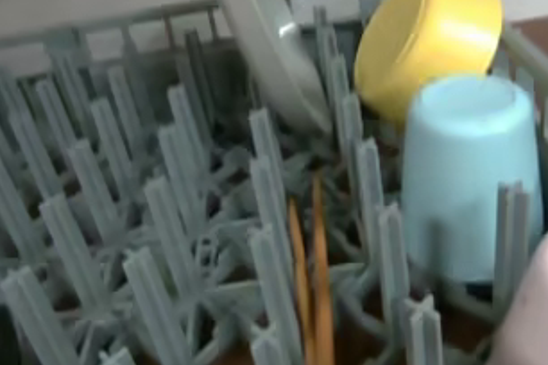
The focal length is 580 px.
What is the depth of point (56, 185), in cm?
42.3
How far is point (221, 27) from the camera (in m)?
0.535
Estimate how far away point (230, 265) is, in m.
0.342
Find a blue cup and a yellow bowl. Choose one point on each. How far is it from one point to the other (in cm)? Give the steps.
Blue cup: at (470, 135), depth ≈ 25.6 cm
Yellow bowl: at (430, 38), depth ≈ 35.7 cm
Difference across the image ≈ 5.8 cm
Depth difference = 35.7 - 25.6 = 10.1 cm
Distance = √(difference across the image² + depth difference²) = √(5.8² + 10.1²) = 11.6 cm
